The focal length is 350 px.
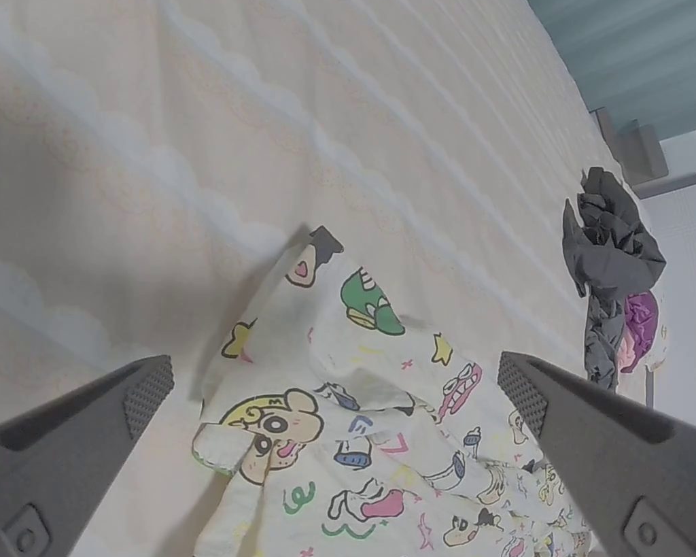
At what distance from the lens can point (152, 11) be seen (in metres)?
0.129

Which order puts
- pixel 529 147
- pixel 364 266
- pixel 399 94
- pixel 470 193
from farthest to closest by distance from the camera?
pixel 529 147, pixel 470 193, pixel 399 94, pixel 364 266

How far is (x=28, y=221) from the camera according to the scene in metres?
0.101

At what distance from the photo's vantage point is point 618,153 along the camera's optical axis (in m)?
1.531

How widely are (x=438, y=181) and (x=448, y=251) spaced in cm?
5.9

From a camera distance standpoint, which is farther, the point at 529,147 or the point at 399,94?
the point at 529,147

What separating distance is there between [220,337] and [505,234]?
311 millimetres

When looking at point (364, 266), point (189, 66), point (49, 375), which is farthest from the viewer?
point (364, 266)

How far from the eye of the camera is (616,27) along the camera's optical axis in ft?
3.309

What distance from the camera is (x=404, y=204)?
246 millimetres

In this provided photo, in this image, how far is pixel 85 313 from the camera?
116 mm

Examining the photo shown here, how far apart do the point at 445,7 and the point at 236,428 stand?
48.9 cm

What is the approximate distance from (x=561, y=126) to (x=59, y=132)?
866mm

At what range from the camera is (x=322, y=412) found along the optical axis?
15.3 cm

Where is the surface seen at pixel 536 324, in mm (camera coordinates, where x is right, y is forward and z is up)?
(219, 394, -62)

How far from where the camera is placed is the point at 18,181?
9.8 centimetres

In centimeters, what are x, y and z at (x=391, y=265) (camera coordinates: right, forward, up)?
(2.8, 23.2, 0.8)

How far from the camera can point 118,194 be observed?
125 millimetres

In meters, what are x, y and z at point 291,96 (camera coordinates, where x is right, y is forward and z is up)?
(-0.033, 0.187, 0.106)

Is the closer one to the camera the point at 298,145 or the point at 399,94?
the point at 298,145

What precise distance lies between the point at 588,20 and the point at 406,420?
66.50 inches

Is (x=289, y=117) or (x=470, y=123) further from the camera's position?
(x=470, y=123)

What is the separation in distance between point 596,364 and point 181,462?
2.038 feet
